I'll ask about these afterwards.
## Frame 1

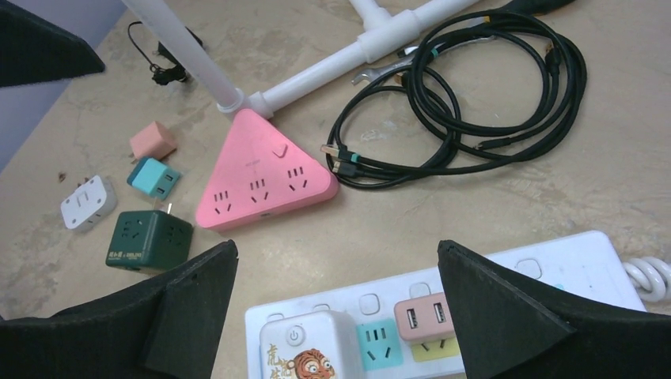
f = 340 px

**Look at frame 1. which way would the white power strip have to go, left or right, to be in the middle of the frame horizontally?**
left

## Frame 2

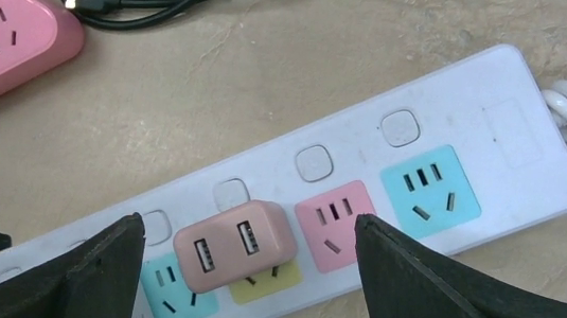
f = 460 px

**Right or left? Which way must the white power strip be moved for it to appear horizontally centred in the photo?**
left

